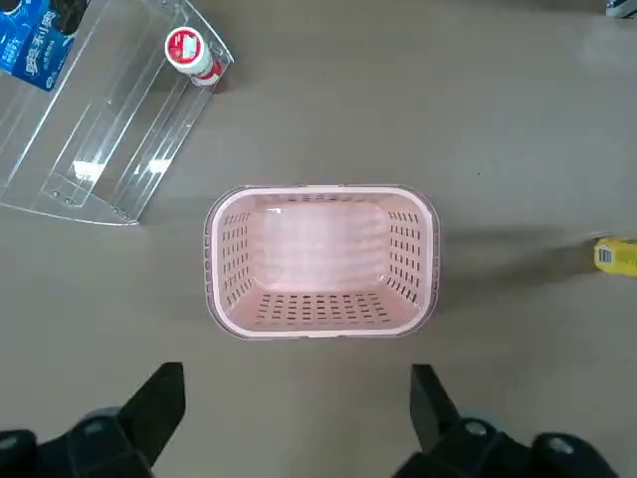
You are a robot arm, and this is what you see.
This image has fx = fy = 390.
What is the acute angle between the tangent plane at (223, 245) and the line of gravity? 6 degrees.
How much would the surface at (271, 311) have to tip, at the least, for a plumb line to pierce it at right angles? 85 degrees.
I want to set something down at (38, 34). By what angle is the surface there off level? 81 degrees.
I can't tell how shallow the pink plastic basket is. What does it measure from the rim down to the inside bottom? 17.2 centimeters.
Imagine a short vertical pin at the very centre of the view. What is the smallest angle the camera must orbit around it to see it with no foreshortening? 84 degrees.
